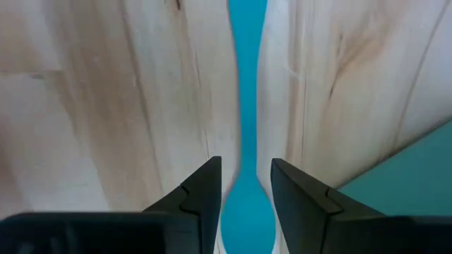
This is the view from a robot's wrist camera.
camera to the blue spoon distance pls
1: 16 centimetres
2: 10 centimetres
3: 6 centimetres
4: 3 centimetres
1: 16 centimetres
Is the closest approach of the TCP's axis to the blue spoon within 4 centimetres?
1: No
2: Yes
1: No
